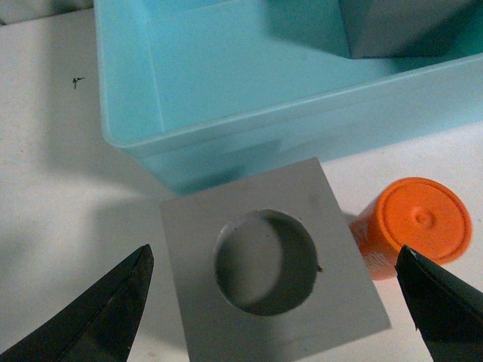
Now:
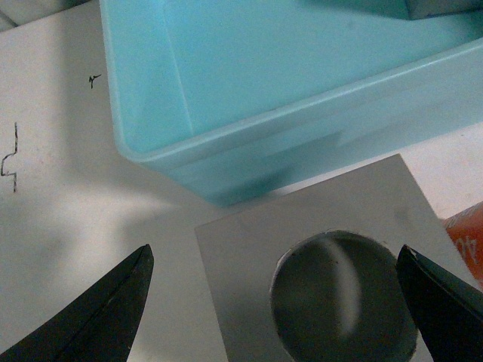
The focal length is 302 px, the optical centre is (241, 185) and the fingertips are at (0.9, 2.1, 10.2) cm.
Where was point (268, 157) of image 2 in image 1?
[224, 154]
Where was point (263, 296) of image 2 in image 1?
[208, 255]
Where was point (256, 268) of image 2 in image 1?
[205, 234]
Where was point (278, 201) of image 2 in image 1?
[225, 186]
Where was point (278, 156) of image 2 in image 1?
[232, 154]
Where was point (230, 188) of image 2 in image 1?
[192, 179]
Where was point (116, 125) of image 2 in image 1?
[103, 115]
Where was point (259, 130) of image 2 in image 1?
[218, 131]
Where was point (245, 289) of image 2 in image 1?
[195, 250]
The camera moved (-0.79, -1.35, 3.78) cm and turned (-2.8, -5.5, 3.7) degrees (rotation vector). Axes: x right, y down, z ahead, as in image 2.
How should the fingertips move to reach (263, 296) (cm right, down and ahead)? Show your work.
In image 1: (208, 255)
Lens distortion: small
Without the rotation = (208, 255) rotated by (2.8, 5.5, -3.7) degrees = (241, 240)
Disparity in y = 240 - 296 = -56 px
Pixels from centre = 240 - 185 = 55 px
Depth = (focal length * move down - pixels from centre * move ahead) / disparity = (302 * (-1.35) - 55 * 3.78) / (-56) = (-407.7 - 207.9) / (-56) = -615.6 / (-56) = 11.0 cm
Right of the camera = (x - centre x) * depth / focal length = (263 - 241) * 11.0 / 302 = 0.8 cm
Down from the camera = (y - centre y) * depth / focal length = (296 - 185) * 11.0 / 302 = 4.0 cm
From the fingertips = (right, down, depth) - fingertips = (0.8, 4.0, 11.0) - (0.9, 2.1, 10.2) = (-0.1, 1.9, 0.8) cm
Would closing now pinch that exact spot? no
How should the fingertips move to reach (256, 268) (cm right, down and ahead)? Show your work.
In image 1: (205, 234)
Lens distortion: small
Without the rotation = (205, 234) rotated by (2.8, 5.5, -3.7) degrees = (237, 220)
Disparity in y = 220 - 268 = -48 px
Pixels from centre = 220 - 185 = 35 px
Depth = (focal length * move down - pixels from centre * move ahead) / disparity = (302 * (-1.35) - 35 * 3.78) / (-48) = (-407.7 - 132.3) / (-48) = -540 / (-48) = 11.2 cm
Right of the camera = (x - centre x) * depth / focal length = (256 - 241) * 11.2 / 302 = 0.6 cm
Down from the camera = (y - centre y) * depth / focal length = (268 - 185) * 11.2 / 302 = 3.1 cm
From the fingertips = (right, down, depth) - fingertips = (0.6, 3.1, 11.2) - (0.9, 2.1, 10.2) = (-0.3, 1.0, 1.0) cm
Would closing now pinch that exact spot? maybe
